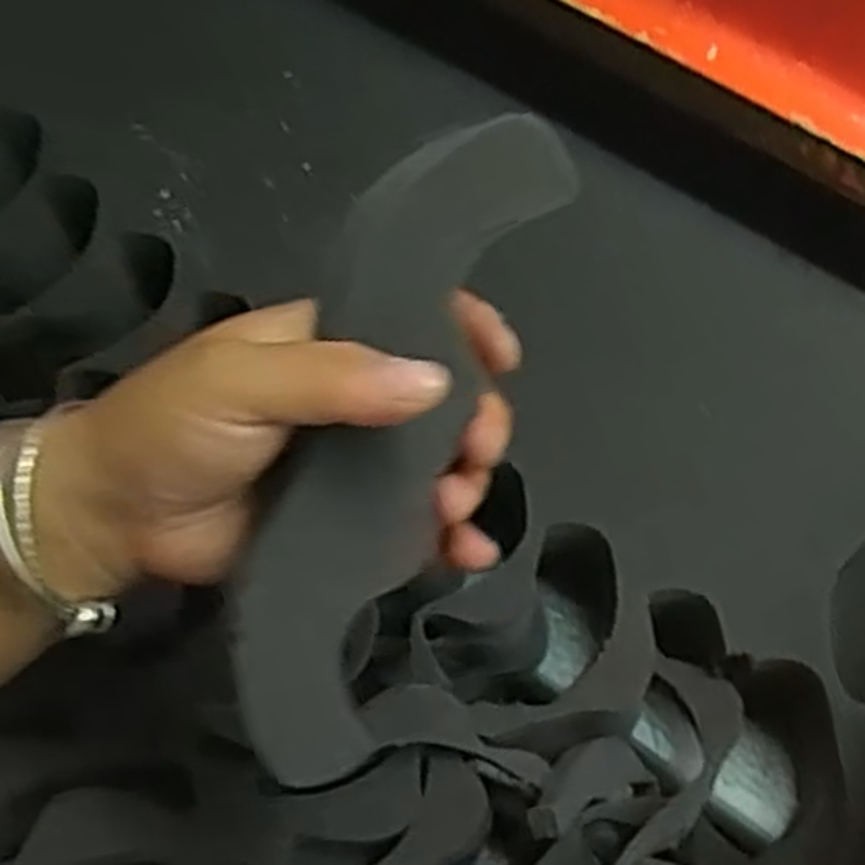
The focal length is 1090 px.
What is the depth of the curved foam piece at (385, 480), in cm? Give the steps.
Edges: (505, 115), (264, 772)
True span: about 20.9 cm
Span in the image = sqrt((505 - 264)^2 + (772 - 115)^2) = 700 px
Distance = focal length * true span / span in the image = 1090 * 20.9 / 700 = 32.5 cm
